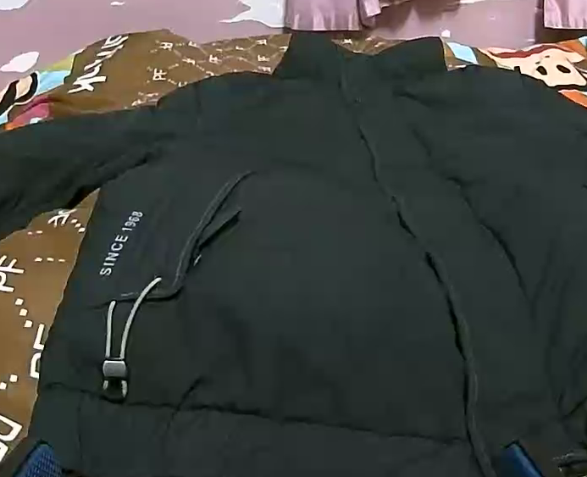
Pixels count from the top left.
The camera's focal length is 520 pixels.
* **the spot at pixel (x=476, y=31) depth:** 138.7 centimetres.
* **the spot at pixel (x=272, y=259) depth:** 24.9 centimetres.
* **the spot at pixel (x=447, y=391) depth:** 21.6 centimetres.
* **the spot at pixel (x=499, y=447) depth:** 19.8 centimetres.
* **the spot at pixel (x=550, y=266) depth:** 28.4 centimetres.
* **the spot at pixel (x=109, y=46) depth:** 108.4 centimetres.
